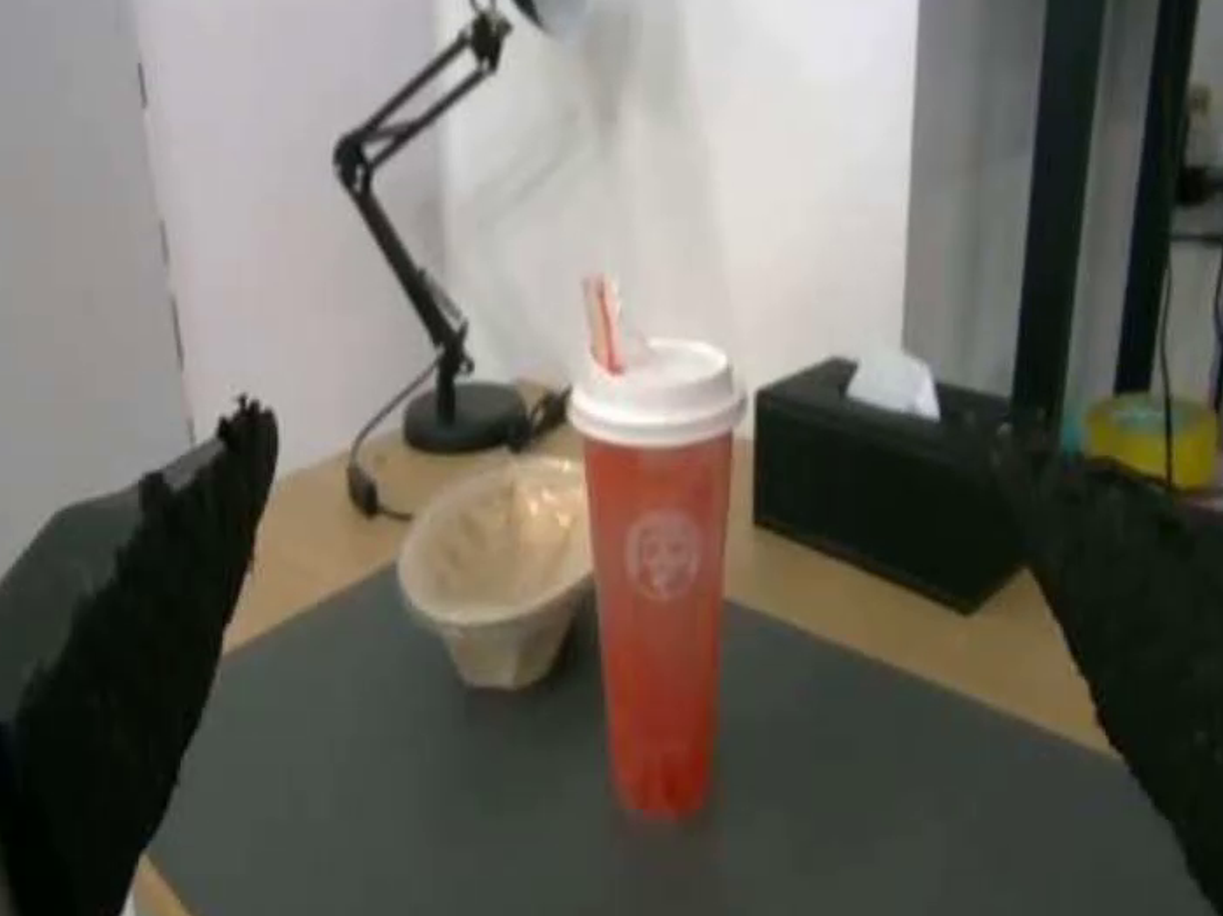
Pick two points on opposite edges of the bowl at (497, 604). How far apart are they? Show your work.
Physical span ≈ 16.0 cm
Opposite edges: (486, 464), (504, 691)
Apparent span = √((504 - 486)² + (691 - 464)²) = 228 px
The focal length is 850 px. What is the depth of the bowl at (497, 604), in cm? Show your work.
Distance from the camera = focal length · physical span / apparent span = 850 · 16.0 / 228 = 59.6 cm
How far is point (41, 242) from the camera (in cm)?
107.7
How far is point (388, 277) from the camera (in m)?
1.31
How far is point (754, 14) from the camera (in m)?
0.86
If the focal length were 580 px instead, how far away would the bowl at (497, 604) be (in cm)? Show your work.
Distance from the camera = focal length · physical span / apparent span = 580 · 16.0 / 228 = 40.7 cm
